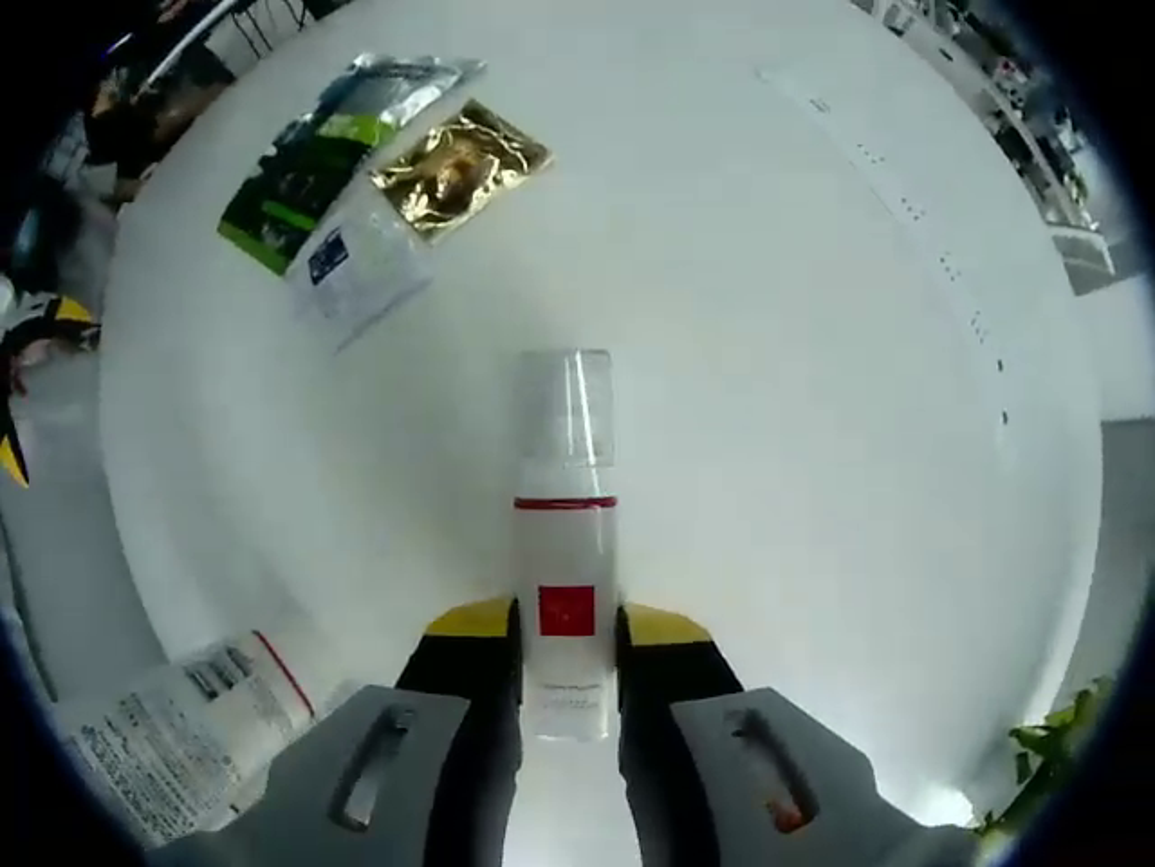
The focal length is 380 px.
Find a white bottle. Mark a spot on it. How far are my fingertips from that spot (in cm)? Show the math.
Where the fingertips would meet: pixel (603, 590), depth ≈ 12.8 cm
White bottle: pixel (563, 504), depth ≈ 10.1 cm
Ahead = object depth - fingertip depth = 10.1 - 12.8 = -2.7 cm
Right of the fingertips ≈ -1.3 cm
Down from the fingertips ≈ -3.7 cm
Total distance = √(ahead² + right² + down²) = √((-2.7)² + (-1.3)² + (-3.7)²) = 4.8 cm
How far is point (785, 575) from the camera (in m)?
0.123
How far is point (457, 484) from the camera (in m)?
0.126
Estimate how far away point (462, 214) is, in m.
0.130
